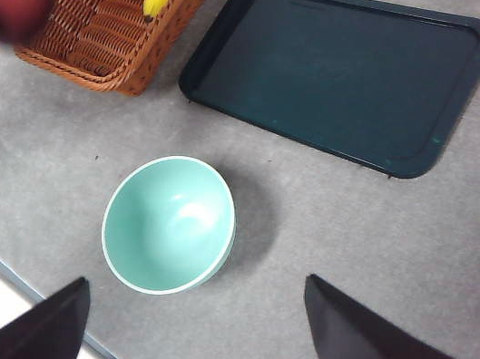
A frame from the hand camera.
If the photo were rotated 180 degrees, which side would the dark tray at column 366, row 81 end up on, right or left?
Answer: left
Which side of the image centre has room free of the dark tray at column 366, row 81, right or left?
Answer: left
